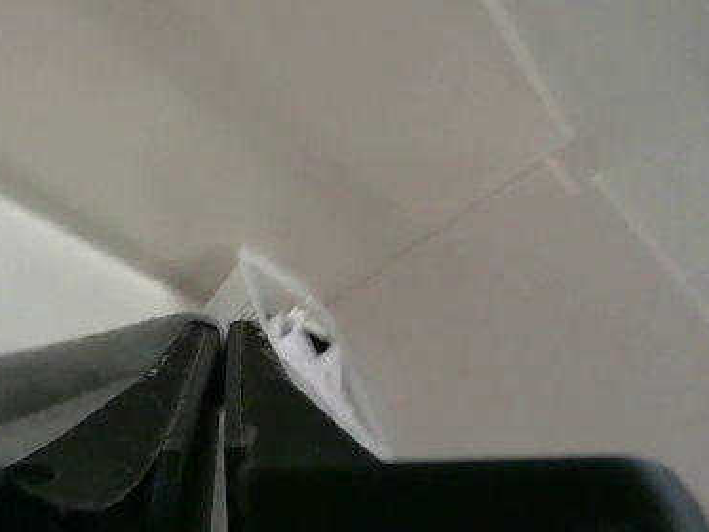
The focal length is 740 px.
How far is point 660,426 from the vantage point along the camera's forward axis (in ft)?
2.970

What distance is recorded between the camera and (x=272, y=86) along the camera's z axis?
826mm

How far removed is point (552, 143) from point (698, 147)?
0.972 feet

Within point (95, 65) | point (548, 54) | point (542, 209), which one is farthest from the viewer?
point (542, 209)

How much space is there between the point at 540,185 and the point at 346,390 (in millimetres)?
406

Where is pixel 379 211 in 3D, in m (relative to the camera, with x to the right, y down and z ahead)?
(0.032, -0.078, 1.074)

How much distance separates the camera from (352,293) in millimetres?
1194

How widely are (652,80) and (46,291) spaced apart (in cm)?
85.0

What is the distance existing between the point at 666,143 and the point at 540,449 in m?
0.533

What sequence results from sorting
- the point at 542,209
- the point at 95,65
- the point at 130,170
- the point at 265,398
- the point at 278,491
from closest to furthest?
the point at 278,491 < the point at 265,398 < the point at 95,65 < the point at 130,170 < the point at 542,209

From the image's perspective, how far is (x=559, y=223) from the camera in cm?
105.8

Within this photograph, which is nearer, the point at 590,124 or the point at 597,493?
the point at 597,493

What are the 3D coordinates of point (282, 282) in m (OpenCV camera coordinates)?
(-0.108, 0.024, 1.094)

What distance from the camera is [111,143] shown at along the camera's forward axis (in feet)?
2.632

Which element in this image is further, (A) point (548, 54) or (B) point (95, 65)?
(A) point (548, 54)

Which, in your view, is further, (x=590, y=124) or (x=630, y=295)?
(x=590, y=124)

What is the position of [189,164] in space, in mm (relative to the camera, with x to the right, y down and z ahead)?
(-199, -122, 872)

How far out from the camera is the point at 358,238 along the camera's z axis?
110.7cm

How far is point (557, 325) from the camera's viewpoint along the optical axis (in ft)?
3.309

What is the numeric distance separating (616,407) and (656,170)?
0.472 m

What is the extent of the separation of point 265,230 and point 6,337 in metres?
0.430

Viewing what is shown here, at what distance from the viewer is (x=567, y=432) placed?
95.4 centimetres

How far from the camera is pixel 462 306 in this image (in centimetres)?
108.9
